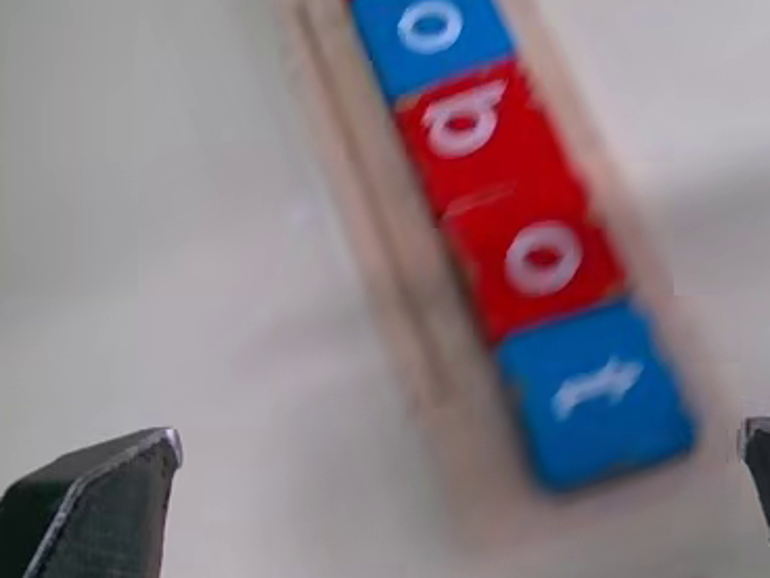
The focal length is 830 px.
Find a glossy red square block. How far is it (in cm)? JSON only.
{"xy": [538, 260], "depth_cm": 17.0}
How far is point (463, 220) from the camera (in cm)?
17.6
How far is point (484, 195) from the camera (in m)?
0.18
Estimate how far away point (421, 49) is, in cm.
19.0
